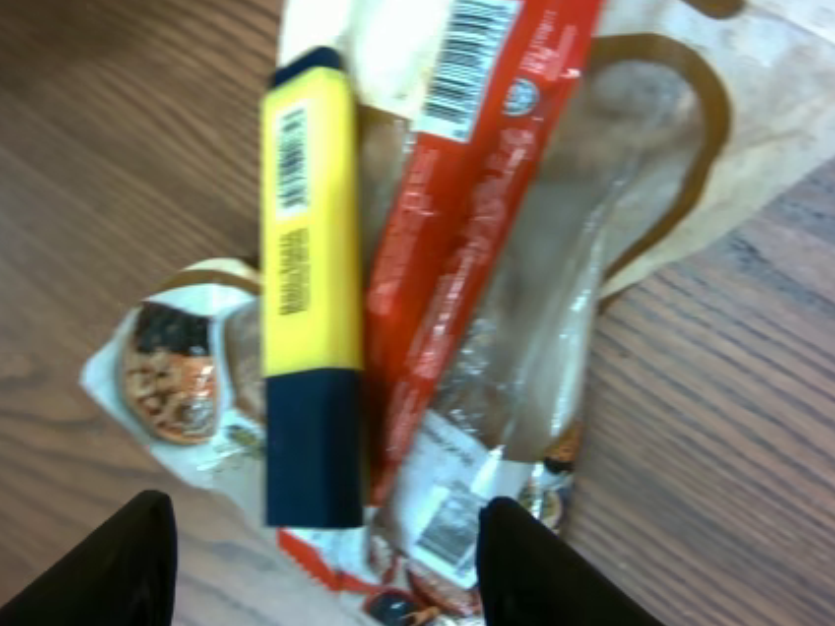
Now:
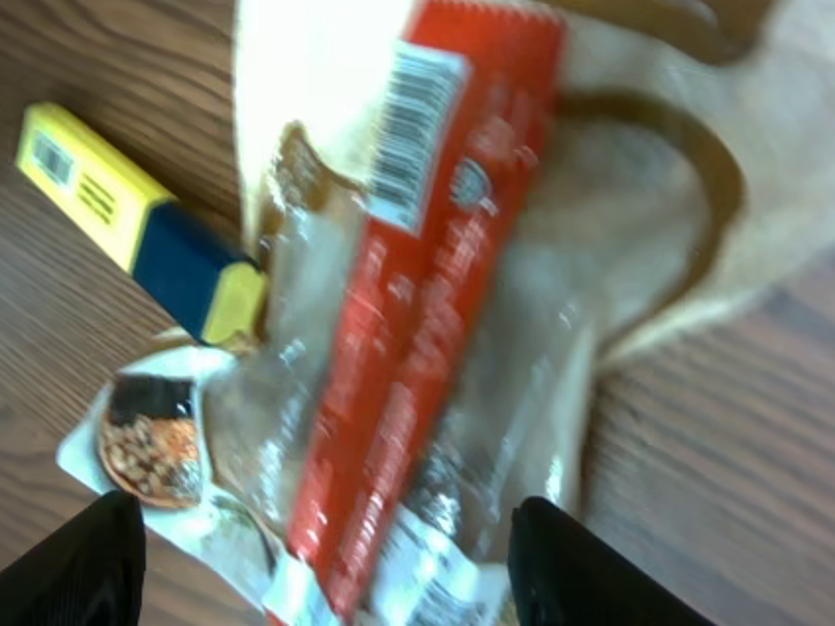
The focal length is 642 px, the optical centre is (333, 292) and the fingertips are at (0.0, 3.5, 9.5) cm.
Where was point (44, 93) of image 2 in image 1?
[87, 17]
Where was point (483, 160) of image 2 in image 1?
[536, 80]
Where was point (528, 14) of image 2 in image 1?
out of view
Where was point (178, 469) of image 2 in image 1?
[189, 407]
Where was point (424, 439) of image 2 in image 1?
[463, 333]
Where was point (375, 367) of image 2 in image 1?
[423, 263]
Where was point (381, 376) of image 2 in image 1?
[428, 271]
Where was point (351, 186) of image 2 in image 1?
[395, 118]
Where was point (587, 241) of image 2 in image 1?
[605, 164]
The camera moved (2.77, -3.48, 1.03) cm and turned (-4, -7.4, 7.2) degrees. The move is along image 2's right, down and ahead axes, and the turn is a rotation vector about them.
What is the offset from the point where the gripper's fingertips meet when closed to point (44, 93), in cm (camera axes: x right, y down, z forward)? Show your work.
Match in image 1: (87, 17)
Lens distortion: small
Without the rotation = (87, 17) rotated by (4, 7.4, -7.2) degrees = (138, 4)
Shift in x = 138 - 44 = 94 px
Pixels from centre = 138 - 333 = -195 px
Depth = (focal length * move right - pixels from centre * move ahead) / shift = (642 * 2.77 - (-195) * 1.03) / 94 = (1778.34 - (-200.85)) / 94 = 1979.19 / 94 = 21.1 cm
Right of the camera = (x - centre x) * depth / focal length = (44 - 333) * 21.1 / 642 = -9.5 cm
Down from the camera = (y - centre y) * depth / focal length = (93 - 292) * 21.1 / 642 = -6.5 cm
Offset = (right, down, depth) - fingertips = (-9.5, -6.5, 21.1) - (0.0, 3.5, 9.5) = (-9.5, -10.0, 11.6) cm
If I closed now, would that point be between the fingertips? no
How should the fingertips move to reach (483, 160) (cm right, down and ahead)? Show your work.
Match in image 1: (536, 80)
Lens distortion: small
Without the rotation = (536, 80) rotated by (4, 7.4, -7.2) degrees = (605, -14)
Shift in y = -14 - 160 = -174 px
Pixels from centre = -14 - 292 = -306 px
Depth = (focal length * move down - pixels from centre * move ahead) / shift = (642 * (-3.48) - (-306) * 1.03) / (-174) = (-2234.16 - (-315.18)) / (-174) = -1918.98 / (-174) = 11.0 cm
Right of the camera = (x - centre x) * depth / focal length = (483 - 333) * 11.0 / 642 = 2.6 cm
Down from the camera = (y - centre y) * depth / focal length = (160 - 292) * 11.0 / 642 = -2.3 cm
Offset = (right, down, depth) - fingertips = (2.6, -2.3, 11.0) - (0.0, 3.5, 9.5) = (2.6, -5.8, 1.5) cm
If I closed now, would that point be between the fingertips? no
